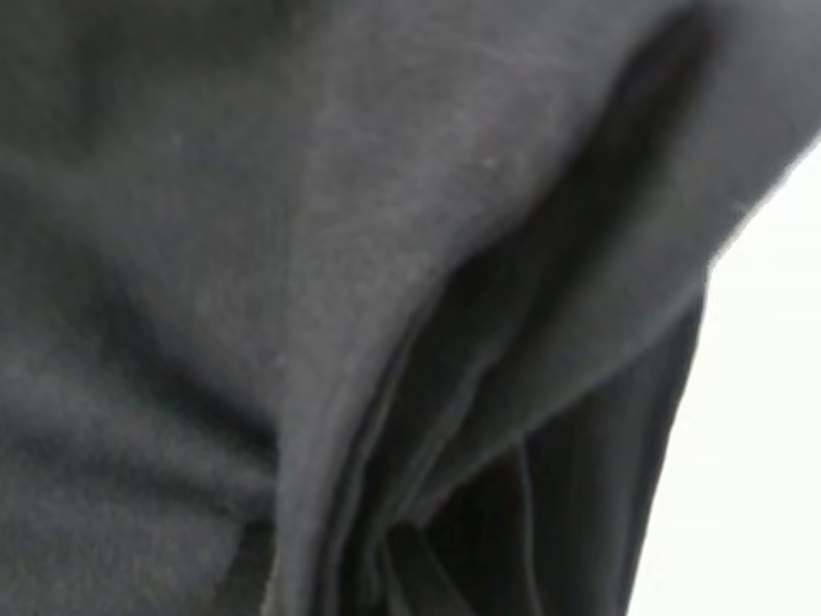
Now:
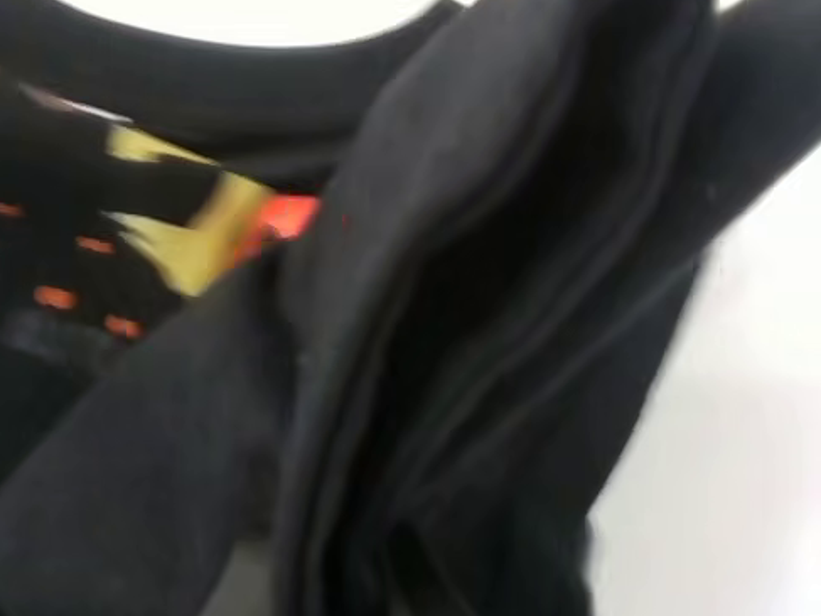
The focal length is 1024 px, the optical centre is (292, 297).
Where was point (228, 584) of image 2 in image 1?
on the gripper
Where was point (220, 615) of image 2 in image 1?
on the gripper
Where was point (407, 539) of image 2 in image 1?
on the gripper
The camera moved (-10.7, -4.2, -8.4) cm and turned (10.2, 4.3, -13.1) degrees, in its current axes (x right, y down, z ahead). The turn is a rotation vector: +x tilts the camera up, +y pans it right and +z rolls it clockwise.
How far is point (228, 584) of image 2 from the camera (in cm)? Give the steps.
Match in image 1: it moves with the camera, so can't triangulate
Depth by eye ≈ 10.0 cm
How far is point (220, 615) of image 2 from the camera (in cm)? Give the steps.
Match in image 1: it moves with the camera, so can't triangulate
Depth by eye ≈ 9.4 cm
